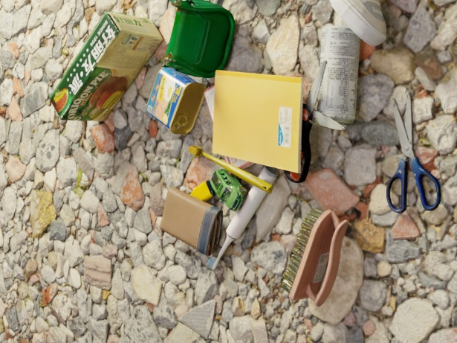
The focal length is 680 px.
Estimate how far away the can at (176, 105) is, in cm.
124.4
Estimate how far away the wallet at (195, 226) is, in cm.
121.0
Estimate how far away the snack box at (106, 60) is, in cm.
132.8
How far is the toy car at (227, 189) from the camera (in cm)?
116.0
